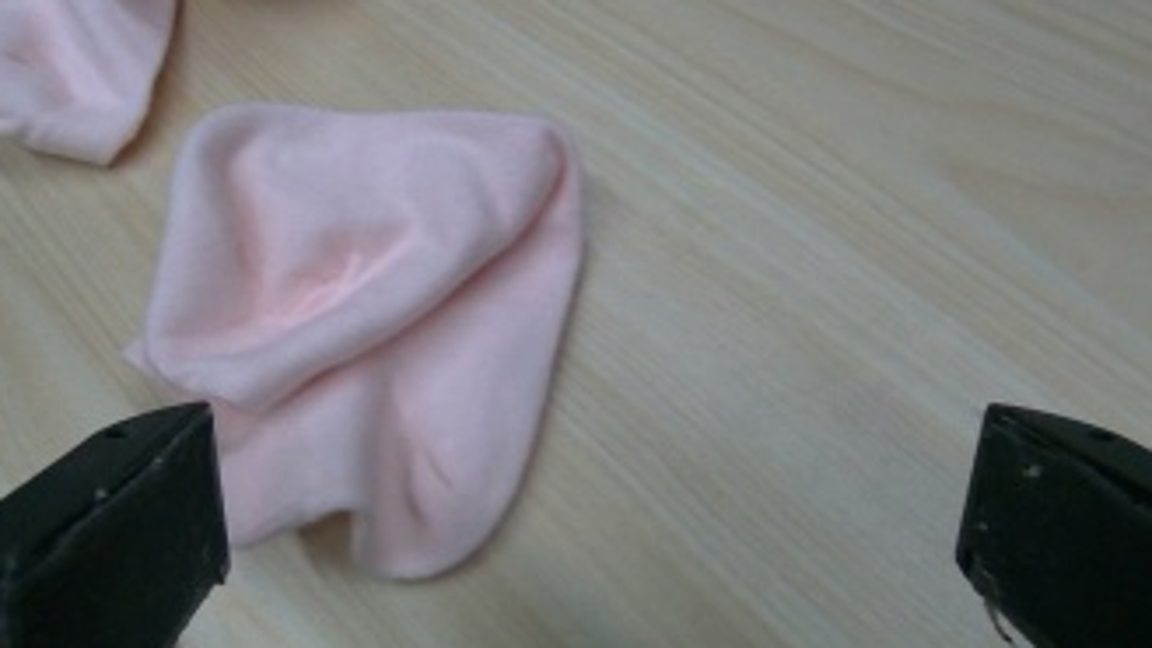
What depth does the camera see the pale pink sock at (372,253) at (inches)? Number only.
6.9
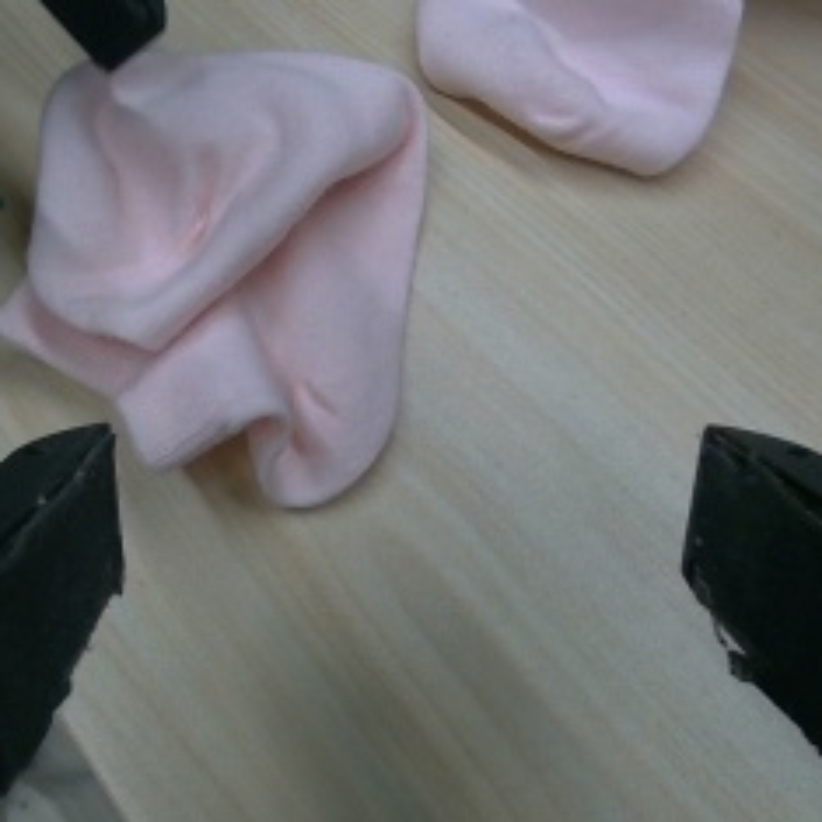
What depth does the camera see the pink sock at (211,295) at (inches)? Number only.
5.7
